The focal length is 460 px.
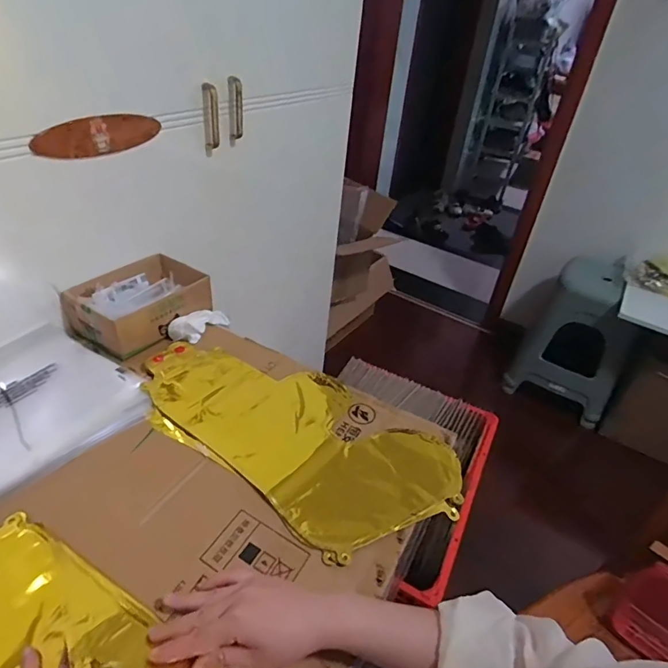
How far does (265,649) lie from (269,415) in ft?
0.943

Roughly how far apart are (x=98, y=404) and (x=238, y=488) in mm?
421

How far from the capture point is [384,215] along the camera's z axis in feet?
5.839

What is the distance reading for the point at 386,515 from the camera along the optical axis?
0.528m

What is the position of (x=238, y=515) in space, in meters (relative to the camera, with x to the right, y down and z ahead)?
(-0.104, 0.197, 0.497)

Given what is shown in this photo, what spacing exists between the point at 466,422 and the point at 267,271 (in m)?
0.829

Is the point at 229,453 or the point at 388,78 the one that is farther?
the point at 388,78

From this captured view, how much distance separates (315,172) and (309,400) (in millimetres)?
902

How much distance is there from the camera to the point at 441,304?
274.0 centimetres

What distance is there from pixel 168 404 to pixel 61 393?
0.281m

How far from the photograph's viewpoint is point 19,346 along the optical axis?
0.698 m

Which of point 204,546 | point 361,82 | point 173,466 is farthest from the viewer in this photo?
point 361,82

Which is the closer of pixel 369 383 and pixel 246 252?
pixel 369 383

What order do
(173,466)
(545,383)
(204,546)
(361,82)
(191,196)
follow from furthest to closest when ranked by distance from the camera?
(361,82)
(545,383)
(191,196)
(173,466)
(204,546)

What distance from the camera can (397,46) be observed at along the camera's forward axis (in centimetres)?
246.3

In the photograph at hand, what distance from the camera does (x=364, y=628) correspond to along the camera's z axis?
15.21 inches

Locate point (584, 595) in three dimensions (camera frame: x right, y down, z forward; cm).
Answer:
(47.9, 50.1, 87.5)

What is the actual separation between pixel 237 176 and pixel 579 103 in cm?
134.3

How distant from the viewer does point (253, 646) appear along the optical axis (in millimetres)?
369

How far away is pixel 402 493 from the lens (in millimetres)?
550

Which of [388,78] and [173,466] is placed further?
[388,78]

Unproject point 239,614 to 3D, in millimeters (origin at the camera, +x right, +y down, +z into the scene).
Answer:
(-77, 229, 373)

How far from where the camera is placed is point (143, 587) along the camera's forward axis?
428 mm
